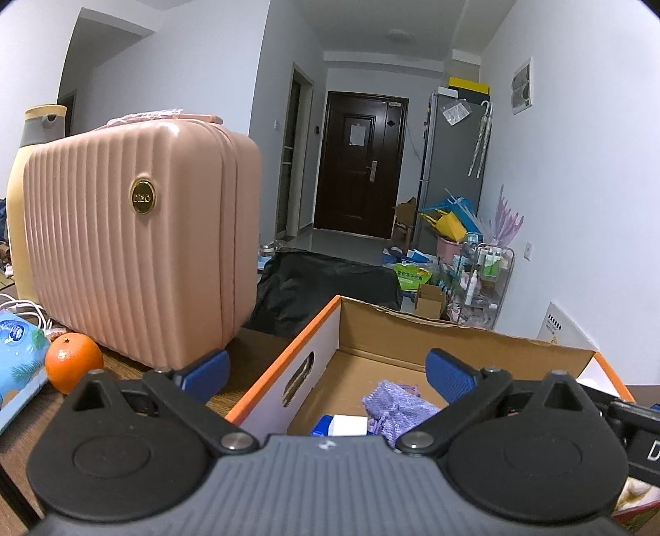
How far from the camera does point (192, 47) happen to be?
209.1 centimetres

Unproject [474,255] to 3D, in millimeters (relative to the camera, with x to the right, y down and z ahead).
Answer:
(887, -121, 1730)

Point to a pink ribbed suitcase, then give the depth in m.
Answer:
[140,248], 0.213 m

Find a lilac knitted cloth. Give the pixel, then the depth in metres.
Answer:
(395,405), 0.232 metres

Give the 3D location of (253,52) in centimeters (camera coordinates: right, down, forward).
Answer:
(-62.8, -187.6, 204.2)

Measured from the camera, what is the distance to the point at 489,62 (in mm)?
2152

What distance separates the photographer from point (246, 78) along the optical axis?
6.999ft

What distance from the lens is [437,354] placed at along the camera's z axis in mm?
129

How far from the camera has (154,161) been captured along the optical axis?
0.618 feet

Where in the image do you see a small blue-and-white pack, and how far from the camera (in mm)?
(342, 425), 171 mm

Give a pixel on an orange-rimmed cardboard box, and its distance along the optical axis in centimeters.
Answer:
(412, 330), 32.6 centimeters

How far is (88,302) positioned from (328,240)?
13.098 feet

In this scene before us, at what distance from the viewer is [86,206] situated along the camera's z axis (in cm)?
21.3

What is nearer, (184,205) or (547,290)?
(184,205)

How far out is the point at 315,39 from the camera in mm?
3107

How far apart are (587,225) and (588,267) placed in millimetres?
170

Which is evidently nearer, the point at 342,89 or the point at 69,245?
the point at 69,245

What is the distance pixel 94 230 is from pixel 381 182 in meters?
4.426

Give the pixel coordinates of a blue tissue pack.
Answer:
[18,363]

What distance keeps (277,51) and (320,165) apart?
2.198 meters

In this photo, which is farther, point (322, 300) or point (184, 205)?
point (322, 300)

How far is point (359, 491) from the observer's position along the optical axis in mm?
45
